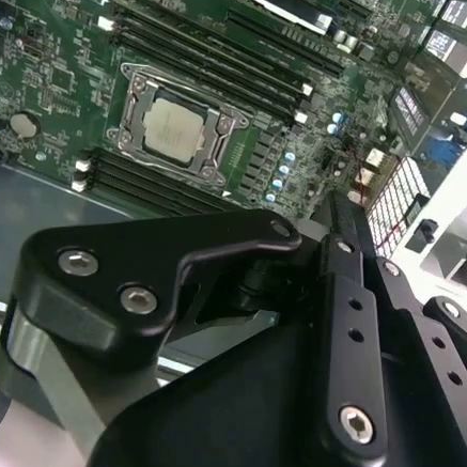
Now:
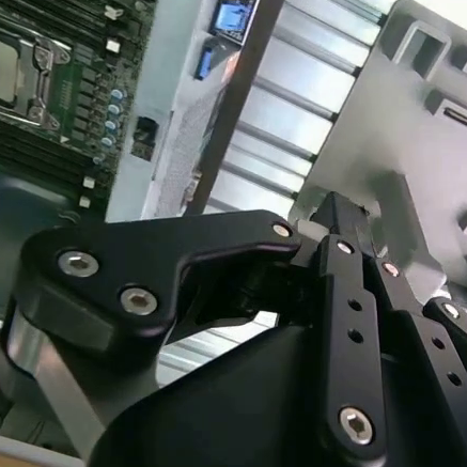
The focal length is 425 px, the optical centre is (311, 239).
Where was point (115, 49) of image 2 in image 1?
[303, 120]
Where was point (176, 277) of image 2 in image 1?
on the gripper
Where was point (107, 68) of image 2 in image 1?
[281, 133]
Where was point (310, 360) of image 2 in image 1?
on the gripper
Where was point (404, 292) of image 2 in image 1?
on the gripper
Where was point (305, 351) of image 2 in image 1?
on the gripper
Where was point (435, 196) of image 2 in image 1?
out of view
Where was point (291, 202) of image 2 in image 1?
hidden
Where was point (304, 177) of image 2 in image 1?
hidden
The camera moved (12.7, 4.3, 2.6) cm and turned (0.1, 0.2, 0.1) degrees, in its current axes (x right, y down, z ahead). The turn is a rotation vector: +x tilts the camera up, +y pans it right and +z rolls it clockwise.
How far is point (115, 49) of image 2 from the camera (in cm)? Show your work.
Same point in image 1: (303, 120)
Lens distortion: small
Without the rotation = (303, 120) rotated by (-0.1, -0.2, -0.1) degrees = (301, 121)
Parallax in x = 301 − 115 = 186 px
Pixels from centre = 301 − 311 = -10 px
Depth = (focal length × move right − pixels from centre × move ahead) / parallax = (425 × 12.7 − (-10) × 2.6) / 186 = (5397.5 − (-26)) / 186 = 5423.5 / 186 = 29.2 cm
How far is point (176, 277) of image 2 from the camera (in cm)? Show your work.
Same point in image 1: it moves with the camera, so can't triangulate
Depth ≈ 8.2 cm
